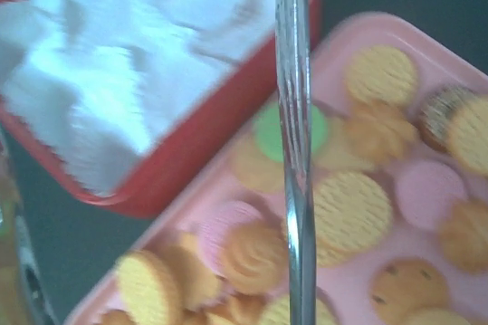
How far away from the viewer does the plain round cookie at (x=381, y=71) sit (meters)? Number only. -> 0.255
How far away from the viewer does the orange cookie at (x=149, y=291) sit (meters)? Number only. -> 0.205
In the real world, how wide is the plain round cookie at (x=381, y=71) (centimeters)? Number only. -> 4.7
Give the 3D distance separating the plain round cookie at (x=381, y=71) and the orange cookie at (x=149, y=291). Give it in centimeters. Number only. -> 19.0
